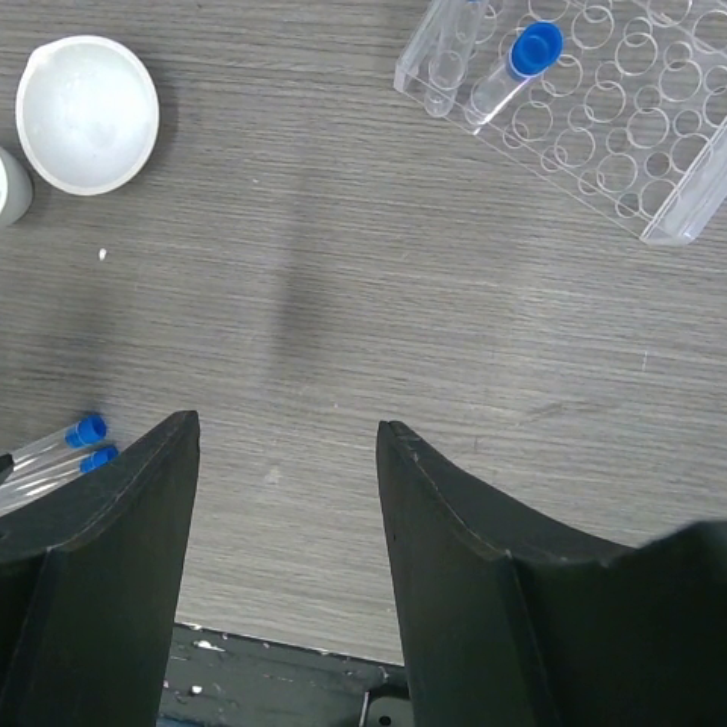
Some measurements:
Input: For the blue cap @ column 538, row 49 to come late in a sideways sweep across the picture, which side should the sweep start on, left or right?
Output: left
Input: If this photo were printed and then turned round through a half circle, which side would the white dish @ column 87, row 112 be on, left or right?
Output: right
